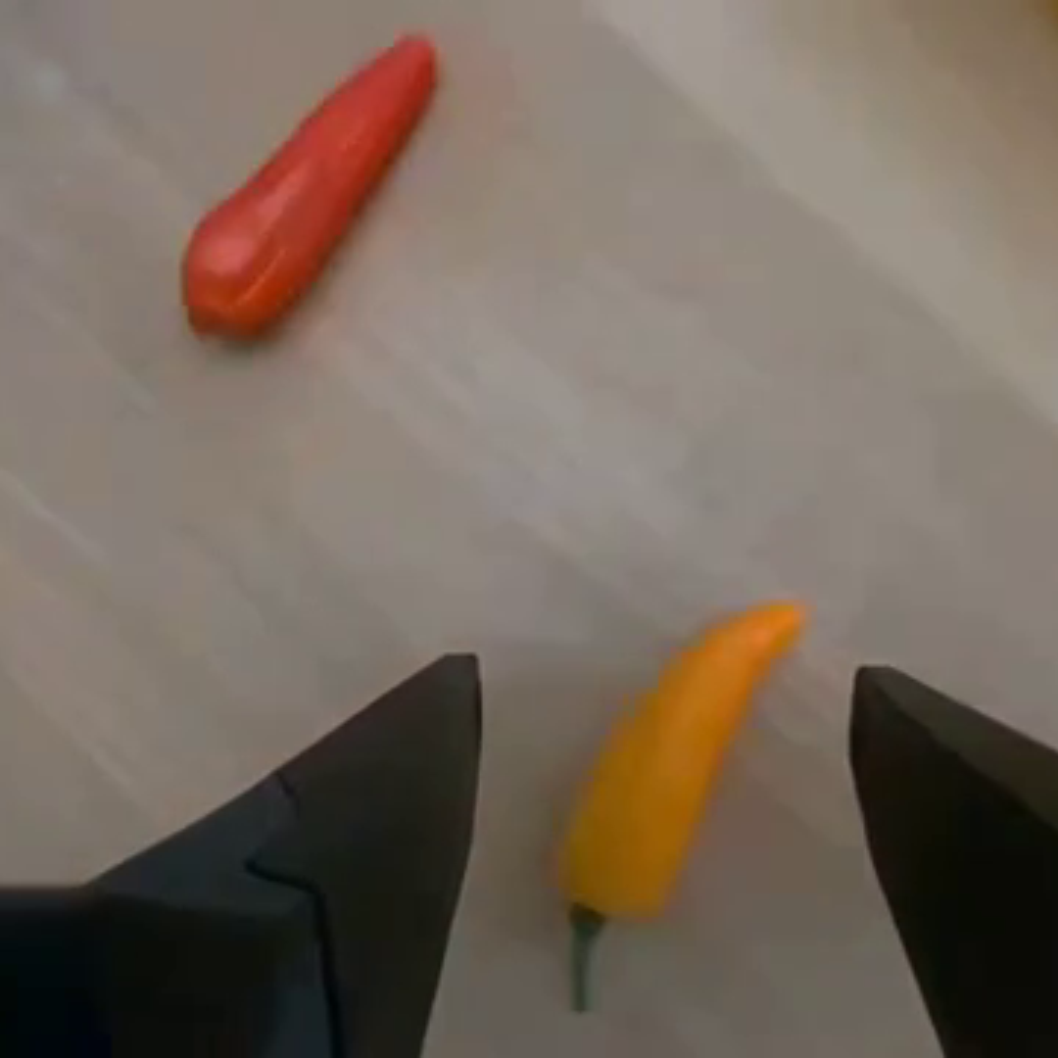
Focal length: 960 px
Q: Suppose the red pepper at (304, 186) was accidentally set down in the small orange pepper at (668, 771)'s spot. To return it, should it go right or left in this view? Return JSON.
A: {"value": "left"}
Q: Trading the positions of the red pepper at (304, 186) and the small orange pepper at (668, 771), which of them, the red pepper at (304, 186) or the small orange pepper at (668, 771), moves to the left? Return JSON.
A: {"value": "the small orange pepper"}
